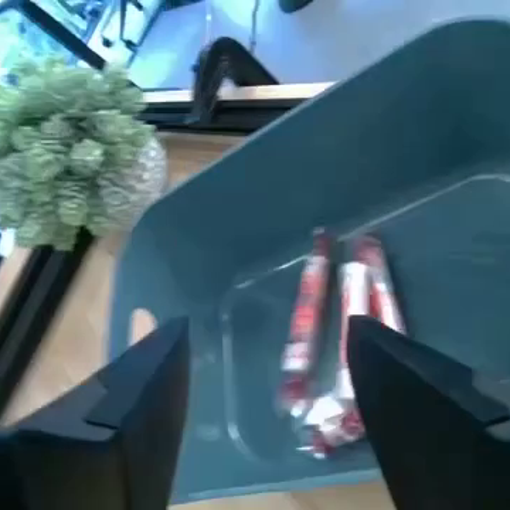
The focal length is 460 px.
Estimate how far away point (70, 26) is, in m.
2.84
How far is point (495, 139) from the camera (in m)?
0.19
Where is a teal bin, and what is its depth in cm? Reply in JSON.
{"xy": [449, 129], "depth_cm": 20.0}
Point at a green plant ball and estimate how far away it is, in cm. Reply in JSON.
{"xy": [60, 170], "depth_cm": 29.8}
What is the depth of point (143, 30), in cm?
282.9
